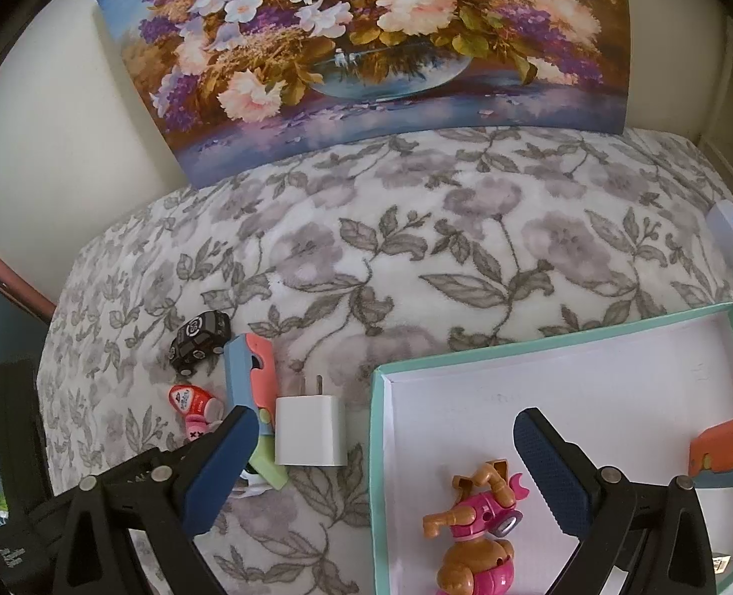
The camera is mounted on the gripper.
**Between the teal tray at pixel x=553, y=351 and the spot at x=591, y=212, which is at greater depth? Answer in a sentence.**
For the teal tray at pixel x=553, y=351 versus the spot at x=591, y=212, the deeper object is the spot at x=591, y=212.

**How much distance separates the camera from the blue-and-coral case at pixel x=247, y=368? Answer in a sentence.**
By my estimate, the blue-and-coral case at pixel x=247, y=368 is 187 millimetres from the camera.

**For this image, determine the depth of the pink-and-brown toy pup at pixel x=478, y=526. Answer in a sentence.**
Looking through the camera, the pink-and-brown toy pup at pixel x=478, y=526 is about 110 millimetres away.

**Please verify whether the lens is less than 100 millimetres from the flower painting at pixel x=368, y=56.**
nope

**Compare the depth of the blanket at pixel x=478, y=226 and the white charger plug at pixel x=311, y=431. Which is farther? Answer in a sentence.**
Looking at the blanket at pixel x=478, y=226 and the white charger plug at pixel x=311, y=431, the one further back is the blanket.

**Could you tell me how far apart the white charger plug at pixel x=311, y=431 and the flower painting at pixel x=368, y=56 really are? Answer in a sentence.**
The distance from the white charger plug at pixel x=311, y=431 to the flower painting at pixel x=368, y=56 is 336 millimetres.

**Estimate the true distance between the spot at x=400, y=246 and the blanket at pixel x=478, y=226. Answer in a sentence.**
distance from the spot at x=400, y=246 to the blanket at pixel x=478, y=226 is roughly 64 millimetres

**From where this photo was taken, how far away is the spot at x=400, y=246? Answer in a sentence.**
Relative to the camera, the spot at x=400, y=246 sits at a depth of 234 millimetres.

